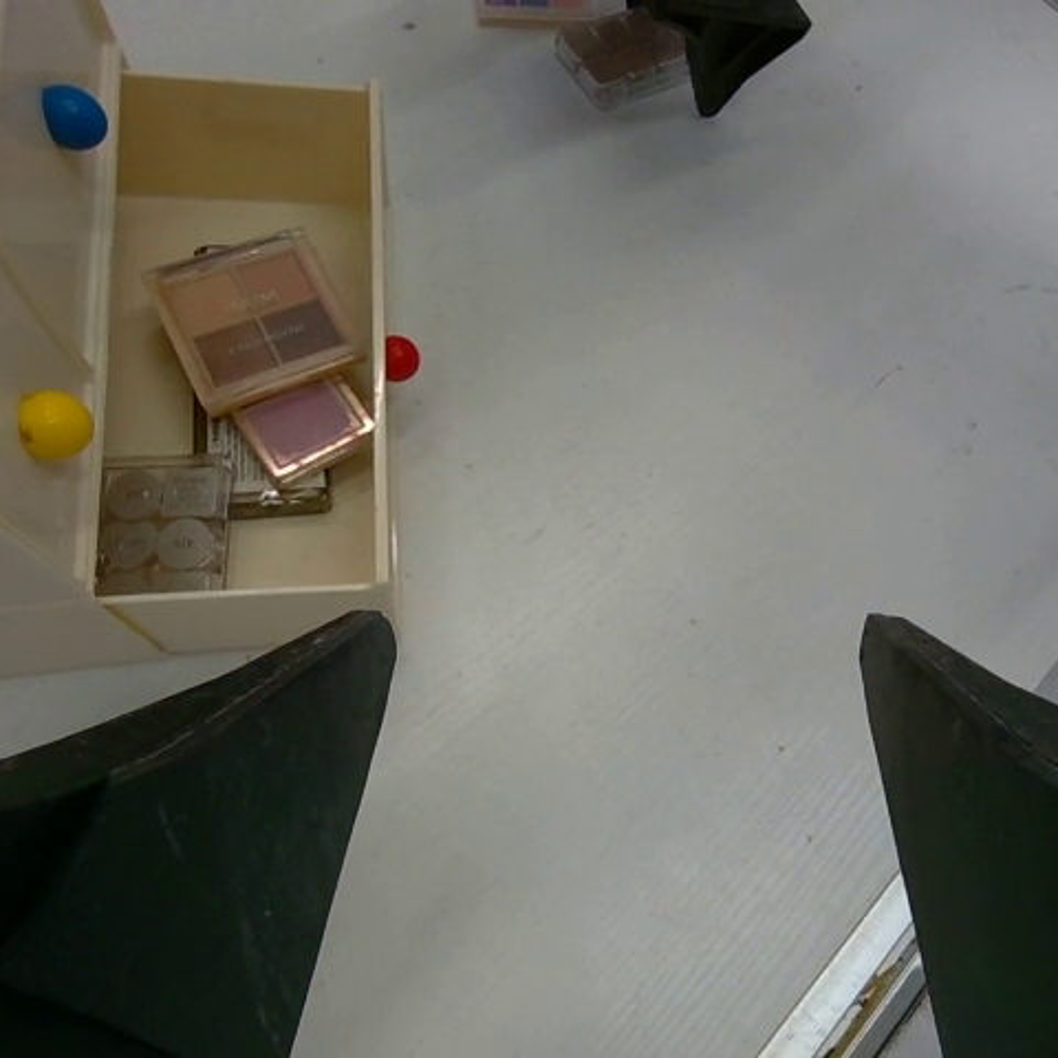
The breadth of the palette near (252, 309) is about 6.6 centimetres.
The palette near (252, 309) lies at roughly 35.4 centimetres from the camera.
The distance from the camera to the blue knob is 26.9 centimetres.
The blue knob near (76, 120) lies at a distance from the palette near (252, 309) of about 9.4 centimetres.
